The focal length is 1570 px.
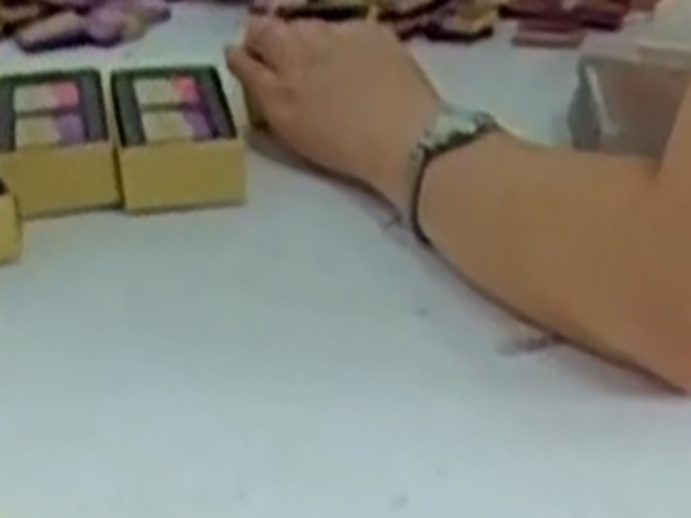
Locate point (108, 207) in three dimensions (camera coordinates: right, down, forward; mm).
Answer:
(-107, -23, 720)

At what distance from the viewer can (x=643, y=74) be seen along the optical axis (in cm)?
79.7

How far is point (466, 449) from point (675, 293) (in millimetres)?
96

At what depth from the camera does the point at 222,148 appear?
0.719m

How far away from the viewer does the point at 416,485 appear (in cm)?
51.9

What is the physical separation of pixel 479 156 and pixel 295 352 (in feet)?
0.369

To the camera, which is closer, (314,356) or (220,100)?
(314,356)

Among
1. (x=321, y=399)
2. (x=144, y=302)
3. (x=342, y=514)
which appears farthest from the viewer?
(x=144, y=302)

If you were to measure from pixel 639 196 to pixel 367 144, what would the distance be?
22.3 cm

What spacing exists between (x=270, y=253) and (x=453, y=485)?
20.7cm

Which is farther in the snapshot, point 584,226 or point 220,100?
point 220,100

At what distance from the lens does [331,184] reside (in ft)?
2.434

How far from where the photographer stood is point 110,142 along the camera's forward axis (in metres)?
0.714

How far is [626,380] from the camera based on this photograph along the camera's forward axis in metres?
0.572

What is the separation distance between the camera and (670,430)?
1.790 feet

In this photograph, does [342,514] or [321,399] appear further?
[321,399]

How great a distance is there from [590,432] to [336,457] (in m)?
0.090

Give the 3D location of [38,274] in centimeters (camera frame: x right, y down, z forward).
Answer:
(-12.7, 0.7, 66.2)

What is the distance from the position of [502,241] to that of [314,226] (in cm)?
11.5

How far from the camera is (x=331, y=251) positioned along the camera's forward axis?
688mm

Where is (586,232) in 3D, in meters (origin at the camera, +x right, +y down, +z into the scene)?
(0.090, -0.010, 0.579)

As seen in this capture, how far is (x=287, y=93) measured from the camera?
0.759m

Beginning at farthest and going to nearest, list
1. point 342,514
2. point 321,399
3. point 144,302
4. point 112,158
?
point 112,158
point 144,302
point 321,399
point 342,514
